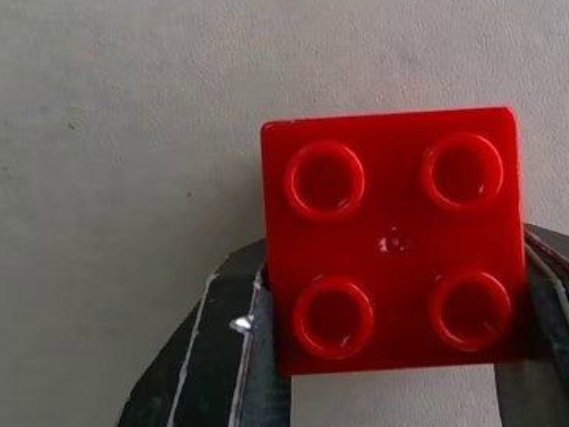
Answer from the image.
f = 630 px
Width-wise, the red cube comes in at 3 cm.
